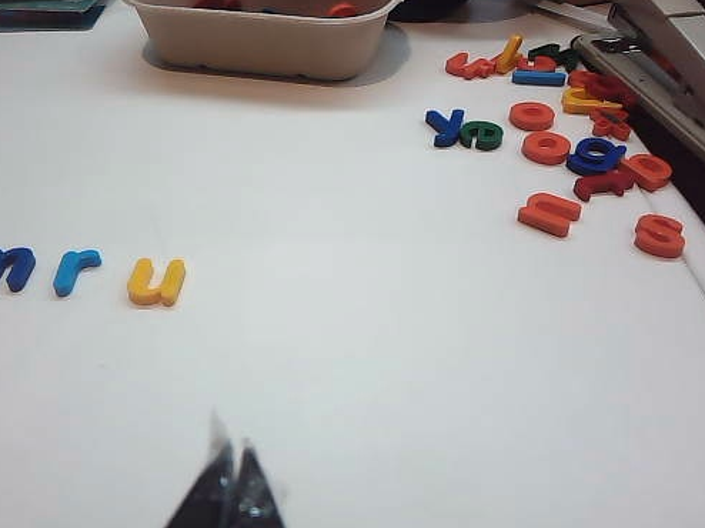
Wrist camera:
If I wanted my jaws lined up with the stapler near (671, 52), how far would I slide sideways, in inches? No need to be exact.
right by 8
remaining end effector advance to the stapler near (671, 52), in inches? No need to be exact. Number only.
12
